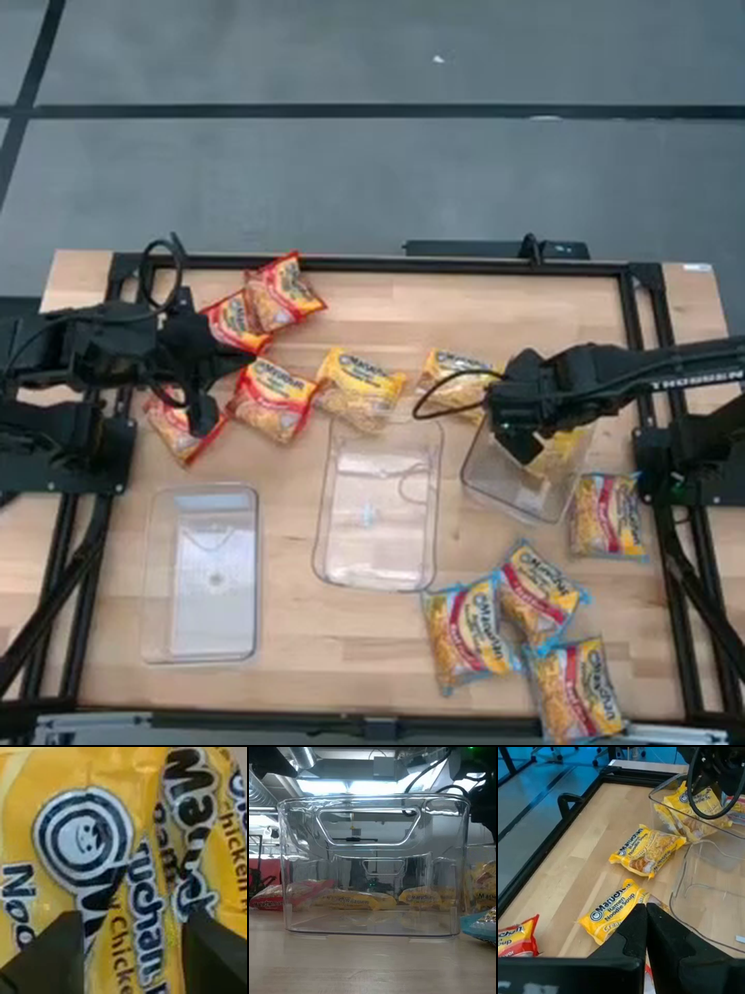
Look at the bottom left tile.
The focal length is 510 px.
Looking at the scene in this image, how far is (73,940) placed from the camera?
88 mm

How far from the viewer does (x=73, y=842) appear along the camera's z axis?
0.113 metres

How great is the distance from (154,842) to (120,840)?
19 millimetres

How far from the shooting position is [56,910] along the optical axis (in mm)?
115

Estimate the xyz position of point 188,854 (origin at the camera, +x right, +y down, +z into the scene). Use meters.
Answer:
(0.018, -0.004, 0.138)

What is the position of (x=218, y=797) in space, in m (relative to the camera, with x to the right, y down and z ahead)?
(0.026, -0.020, 0.140)

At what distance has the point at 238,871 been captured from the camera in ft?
0.483

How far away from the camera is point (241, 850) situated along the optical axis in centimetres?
14.7

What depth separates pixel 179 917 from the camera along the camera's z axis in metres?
0.137

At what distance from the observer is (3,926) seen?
0.115 m

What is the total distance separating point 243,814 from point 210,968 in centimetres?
6.9

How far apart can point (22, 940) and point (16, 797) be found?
3.3 cm

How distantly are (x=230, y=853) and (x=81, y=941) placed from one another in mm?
70

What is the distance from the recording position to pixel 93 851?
0.114 metres

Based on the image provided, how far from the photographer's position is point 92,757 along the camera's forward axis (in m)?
0.114

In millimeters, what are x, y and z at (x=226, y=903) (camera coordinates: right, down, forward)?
(29, 9, 147)
